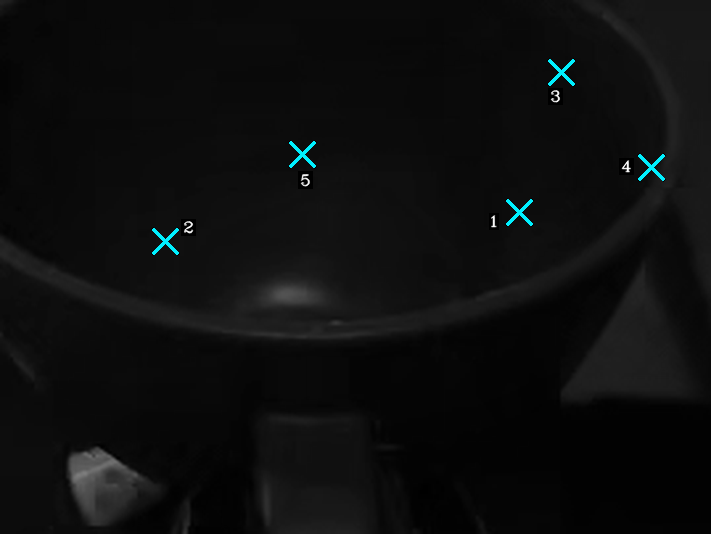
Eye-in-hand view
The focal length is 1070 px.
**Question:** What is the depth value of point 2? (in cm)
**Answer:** 17.2 cm

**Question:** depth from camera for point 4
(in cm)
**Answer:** 12.6 cm

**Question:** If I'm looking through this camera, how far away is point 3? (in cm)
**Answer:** 15.2 cm

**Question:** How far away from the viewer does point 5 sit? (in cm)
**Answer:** 17.5 cm

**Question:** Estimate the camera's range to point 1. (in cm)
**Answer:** 16.3 cm

